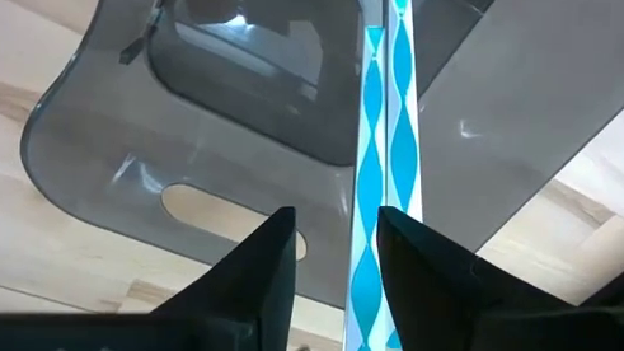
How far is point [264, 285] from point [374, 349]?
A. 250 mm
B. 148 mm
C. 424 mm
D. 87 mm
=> D
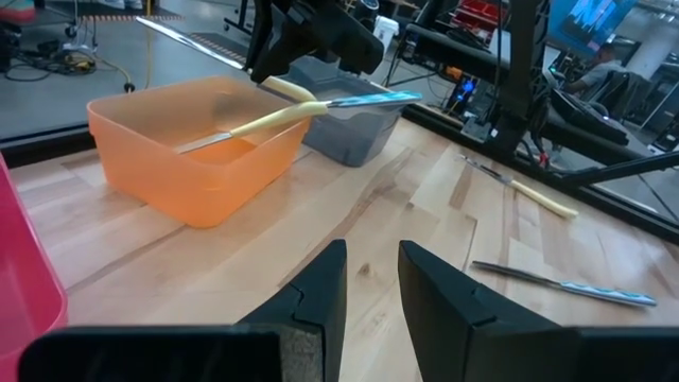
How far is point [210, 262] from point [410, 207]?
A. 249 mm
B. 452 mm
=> A
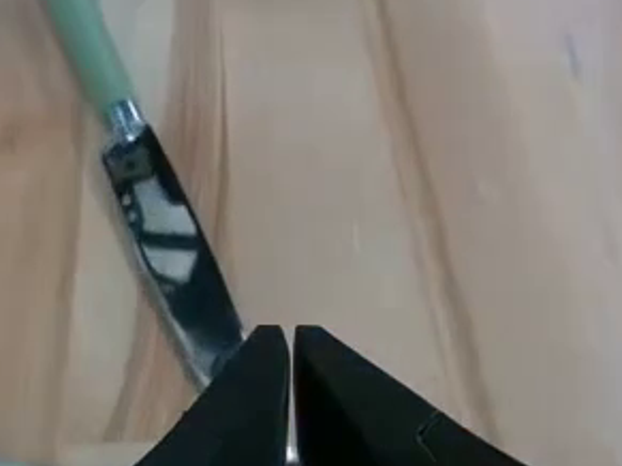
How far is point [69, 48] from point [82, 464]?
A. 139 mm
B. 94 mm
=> A
